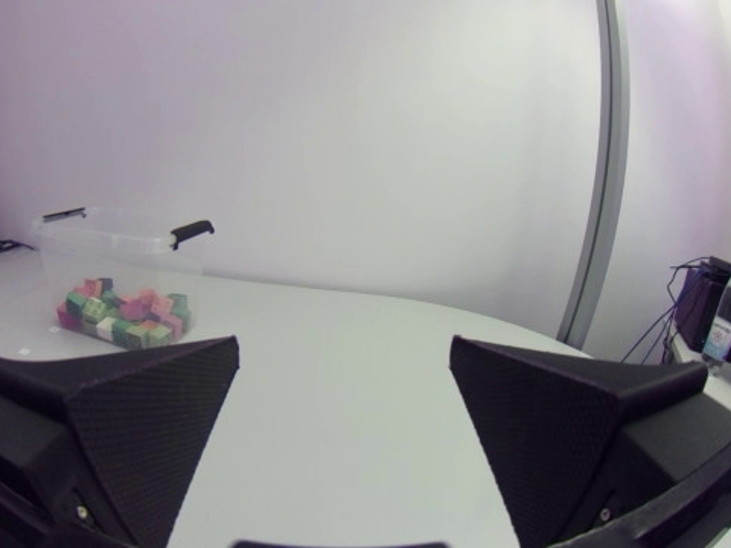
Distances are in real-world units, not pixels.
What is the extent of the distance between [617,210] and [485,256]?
1.177ft

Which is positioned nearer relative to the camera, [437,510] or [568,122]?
[437,510]

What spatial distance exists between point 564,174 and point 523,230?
0.661ft

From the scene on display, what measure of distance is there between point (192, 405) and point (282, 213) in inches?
28.57

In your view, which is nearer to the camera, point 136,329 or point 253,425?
point 253,425

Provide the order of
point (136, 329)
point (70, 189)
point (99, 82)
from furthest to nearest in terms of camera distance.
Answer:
point (70, 189) > point (99, 82) > point (136, 329)

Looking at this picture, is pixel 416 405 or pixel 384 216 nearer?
pixel 416 405

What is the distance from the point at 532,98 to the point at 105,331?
1.02 meters

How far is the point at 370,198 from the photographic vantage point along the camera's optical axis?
0.77 metres

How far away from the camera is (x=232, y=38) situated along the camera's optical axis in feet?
2.01

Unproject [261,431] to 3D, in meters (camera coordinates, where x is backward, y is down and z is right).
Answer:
(-0.337, 0.173, -0.111)

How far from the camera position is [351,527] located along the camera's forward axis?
0.780 feet

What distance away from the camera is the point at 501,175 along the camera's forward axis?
782 millimetres

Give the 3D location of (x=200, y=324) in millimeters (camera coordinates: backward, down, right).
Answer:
(-536, 89, -278)

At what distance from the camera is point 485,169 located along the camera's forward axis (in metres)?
0.78

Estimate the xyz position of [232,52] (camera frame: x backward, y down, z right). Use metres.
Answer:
(-0.625, -0.500, -0.298)

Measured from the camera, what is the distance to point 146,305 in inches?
15.08

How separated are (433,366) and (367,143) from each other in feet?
1.61

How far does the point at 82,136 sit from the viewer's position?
63.1 centimetres

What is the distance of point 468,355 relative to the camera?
9.4cm

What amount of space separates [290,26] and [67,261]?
655mm

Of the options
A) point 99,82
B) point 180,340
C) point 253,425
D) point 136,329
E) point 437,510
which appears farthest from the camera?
point 99,82

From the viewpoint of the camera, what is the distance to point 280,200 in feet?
2.47
